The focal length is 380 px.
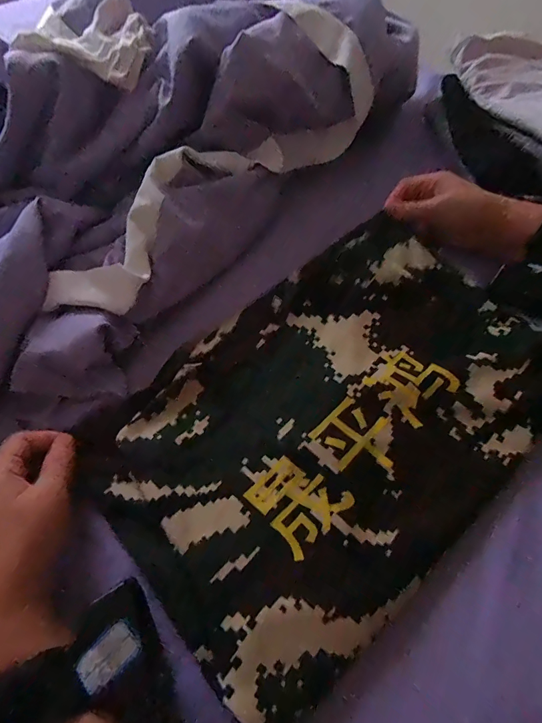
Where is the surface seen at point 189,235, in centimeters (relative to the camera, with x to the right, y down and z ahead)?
(-8.1, -12.4, 39.5)

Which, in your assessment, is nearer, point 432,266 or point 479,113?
point 432,266

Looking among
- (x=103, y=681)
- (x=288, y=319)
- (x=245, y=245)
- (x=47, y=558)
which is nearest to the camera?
(x=103, y=681)

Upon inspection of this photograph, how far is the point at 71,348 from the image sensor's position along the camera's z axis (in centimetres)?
32.7

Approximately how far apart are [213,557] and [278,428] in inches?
4.28

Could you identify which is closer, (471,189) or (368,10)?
(471,189)

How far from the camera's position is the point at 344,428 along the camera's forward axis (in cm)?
30.2

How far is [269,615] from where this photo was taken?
0.734ft

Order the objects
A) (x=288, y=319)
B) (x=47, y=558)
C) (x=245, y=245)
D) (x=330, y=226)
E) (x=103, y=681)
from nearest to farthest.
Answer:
(x=103, y=681) → (x=47, y=558) → (x=288, y=319) → (x=245, y=245) → (x=330, y=226)

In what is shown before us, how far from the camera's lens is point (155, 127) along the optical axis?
410 mm

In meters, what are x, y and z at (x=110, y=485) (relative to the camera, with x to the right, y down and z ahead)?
(-0.123, 0.096, 0.284)

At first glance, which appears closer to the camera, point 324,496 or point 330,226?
point 324,496

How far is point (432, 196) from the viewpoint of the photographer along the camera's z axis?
16.02 inches

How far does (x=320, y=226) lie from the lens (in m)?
0.468

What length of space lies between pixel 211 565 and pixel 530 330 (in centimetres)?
33.6

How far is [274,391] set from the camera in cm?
32.9

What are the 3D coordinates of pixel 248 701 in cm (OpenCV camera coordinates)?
(-1.3, 19.3, 19.8)

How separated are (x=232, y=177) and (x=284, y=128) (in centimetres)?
9.1

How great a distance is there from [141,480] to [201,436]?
5.7 centimetres

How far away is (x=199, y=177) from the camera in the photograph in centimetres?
40.6

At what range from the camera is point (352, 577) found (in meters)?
0.239

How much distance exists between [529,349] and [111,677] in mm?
391

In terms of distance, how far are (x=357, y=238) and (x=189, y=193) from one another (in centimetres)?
17.6
